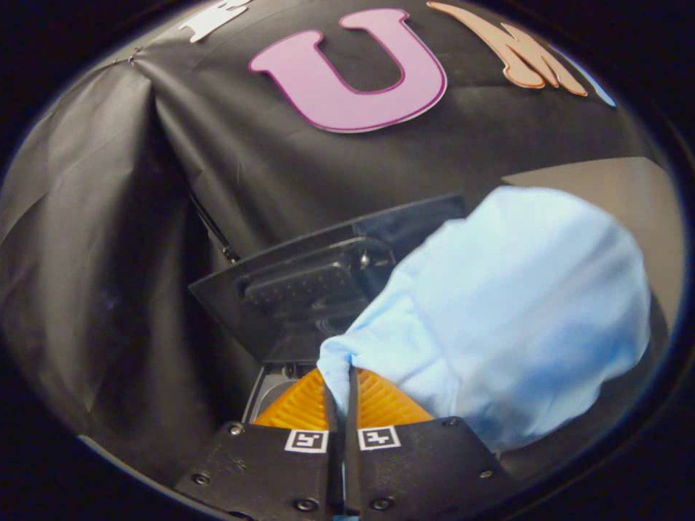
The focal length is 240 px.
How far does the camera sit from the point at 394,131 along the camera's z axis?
310 millimetres

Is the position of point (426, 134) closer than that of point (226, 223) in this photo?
Yes

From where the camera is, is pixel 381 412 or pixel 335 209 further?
pixel 335 209

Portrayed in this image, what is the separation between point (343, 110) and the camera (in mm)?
300

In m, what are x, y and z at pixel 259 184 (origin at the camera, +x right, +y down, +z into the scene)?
(-0.162, -0.164, 0.400)

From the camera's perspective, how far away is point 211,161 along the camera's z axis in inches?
14.83

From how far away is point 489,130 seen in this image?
0.864 ft

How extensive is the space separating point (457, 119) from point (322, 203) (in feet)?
0.929

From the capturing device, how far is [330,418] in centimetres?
7.8

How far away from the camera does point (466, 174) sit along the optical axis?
0.327m

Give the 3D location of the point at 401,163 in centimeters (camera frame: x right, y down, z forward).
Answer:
(8.5, -17.8, 34.1)

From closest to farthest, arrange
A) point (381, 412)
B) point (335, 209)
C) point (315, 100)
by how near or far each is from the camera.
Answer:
point (381, 412) < point (315, 100) < point (335, 209)

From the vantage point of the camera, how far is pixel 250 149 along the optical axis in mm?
361

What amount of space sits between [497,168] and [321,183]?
0.301 metres

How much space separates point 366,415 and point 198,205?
530 millimetres

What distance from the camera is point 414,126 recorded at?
298 millimetres

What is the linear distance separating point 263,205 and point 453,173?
34.5 cm
